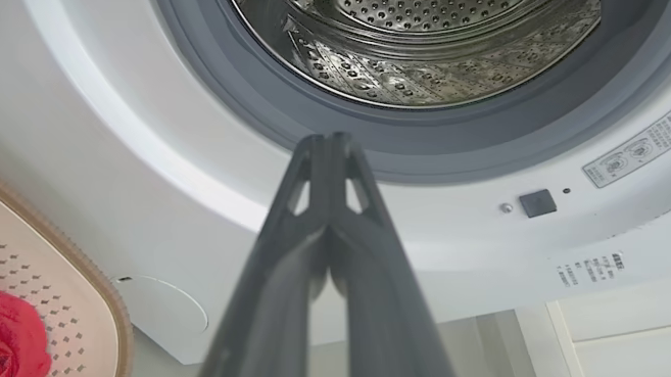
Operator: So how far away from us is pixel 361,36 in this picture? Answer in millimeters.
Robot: approximately 723 mm
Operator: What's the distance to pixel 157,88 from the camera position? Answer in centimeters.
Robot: approximately 37.2 cm
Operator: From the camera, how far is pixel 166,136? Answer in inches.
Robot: approximately 15.8 in
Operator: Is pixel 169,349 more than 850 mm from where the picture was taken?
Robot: no
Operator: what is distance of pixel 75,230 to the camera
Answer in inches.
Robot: approximately 19.0 in
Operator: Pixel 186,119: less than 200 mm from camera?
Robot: no
